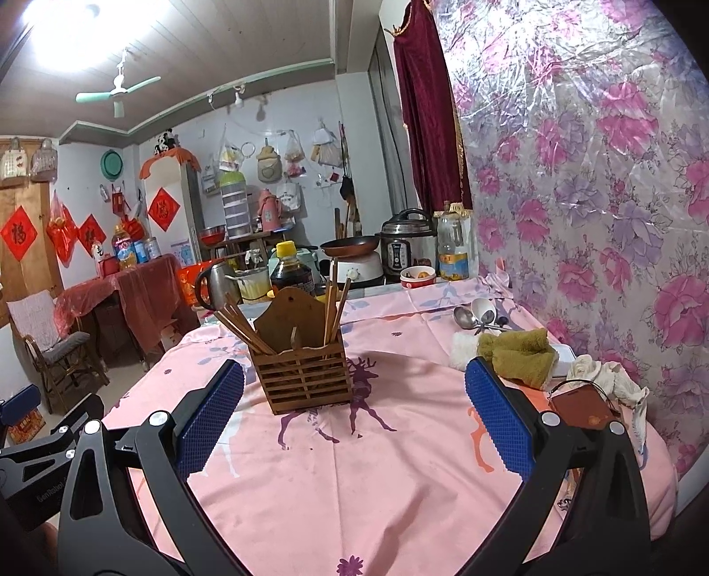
(1) Which is closer: the spot at pixel (291, 293), the spot at pixel (374, 262)?
Solution: the spot at pixel (291, 293)
(2) Camera distance of the spot at pixel (227, 376), in cm?
Solution: about 9.9 centimetres
(3) Is it the case that the spot at pixel (192, 380) is closer to the camera than the spot at pixel (196, 92)?
Solution: yes
